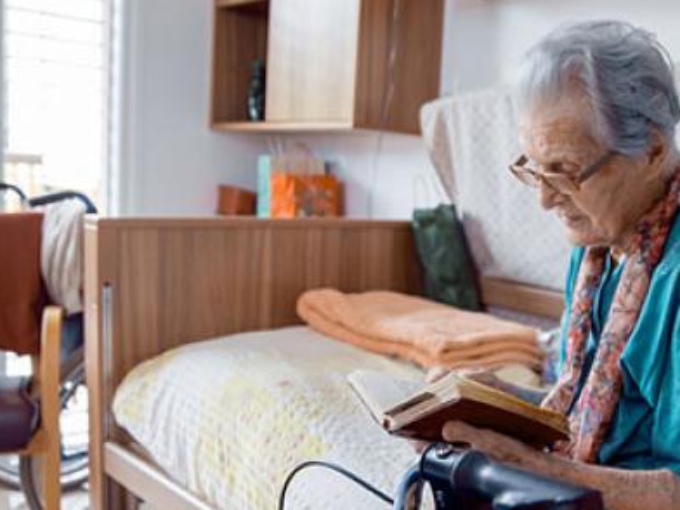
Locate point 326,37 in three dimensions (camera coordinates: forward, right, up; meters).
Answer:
(2.60, -0.03, 0.65)

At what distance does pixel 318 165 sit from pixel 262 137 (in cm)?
42

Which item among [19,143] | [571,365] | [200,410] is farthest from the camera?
[19,143]

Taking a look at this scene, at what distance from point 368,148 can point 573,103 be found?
6.26ft

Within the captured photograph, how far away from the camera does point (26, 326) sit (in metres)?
2.17

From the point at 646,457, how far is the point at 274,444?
0.71 meters

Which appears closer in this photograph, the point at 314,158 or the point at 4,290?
the point at 4,290

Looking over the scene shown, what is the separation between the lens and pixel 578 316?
108 centimetres

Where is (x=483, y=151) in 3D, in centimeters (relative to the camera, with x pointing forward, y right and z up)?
(227, 38, 28)

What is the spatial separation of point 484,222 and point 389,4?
699 mm

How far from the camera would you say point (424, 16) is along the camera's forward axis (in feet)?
8.34

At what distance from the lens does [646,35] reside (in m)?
0.97

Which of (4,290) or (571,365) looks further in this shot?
(4,290)

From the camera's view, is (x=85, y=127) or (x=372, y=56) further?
(x=85, y=127)

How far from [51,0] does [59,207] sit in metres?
0.95

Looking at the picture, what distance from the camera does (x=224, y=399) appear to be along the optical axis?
1659mm

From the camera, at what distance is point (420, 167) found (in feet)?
8.68

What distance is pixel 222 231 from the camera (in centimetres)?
206

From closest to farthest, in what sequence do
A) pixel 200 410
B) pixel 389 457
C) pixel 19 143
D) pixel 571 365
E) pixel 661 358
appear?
pixel 661 358 < pixel 571 365 < pixel 389 457 < pixel 200 410 < pixel 19 143

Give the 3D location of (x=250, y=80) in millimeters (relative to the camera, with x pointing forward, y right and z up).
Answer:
(3164, -312, 622)

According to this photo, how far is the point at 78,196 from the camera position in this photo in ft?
7.85

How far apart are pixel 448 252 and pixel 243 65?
1266mm

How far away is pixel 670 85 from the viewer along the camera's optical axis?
0.96 metres
